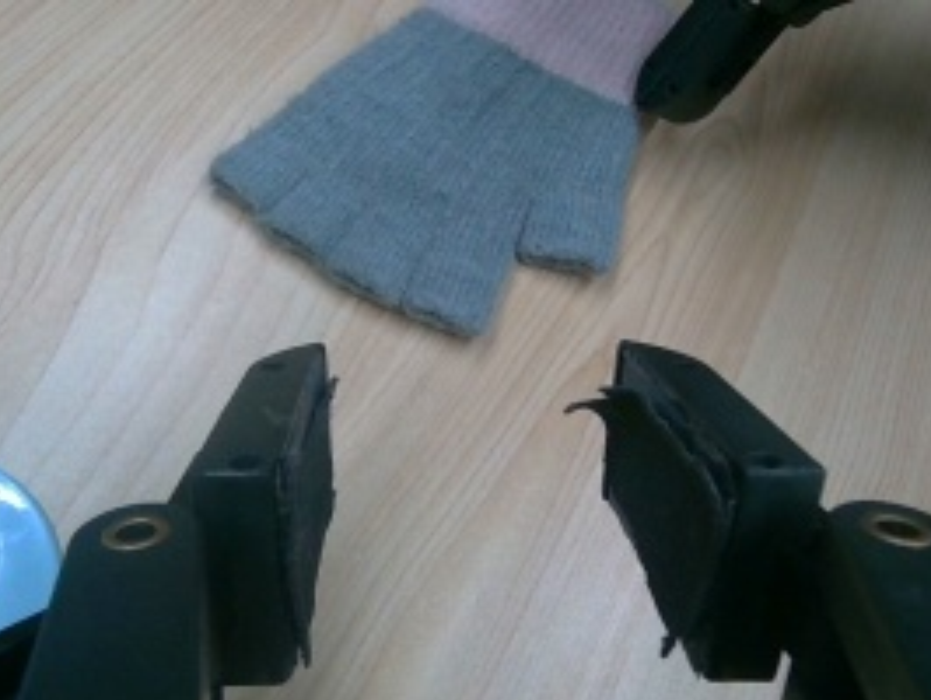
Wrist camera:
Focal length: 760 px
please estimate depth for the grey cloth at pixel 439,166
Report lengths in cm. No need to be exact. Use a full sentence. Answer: The z-distance from the camera to the grey cloth at pixel 439,166 is 23cm.
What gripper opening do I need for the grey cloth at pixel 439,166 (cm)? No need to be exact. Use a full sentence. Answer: The estimated width of the grey cloth at pixel 439,166 is 11cm.
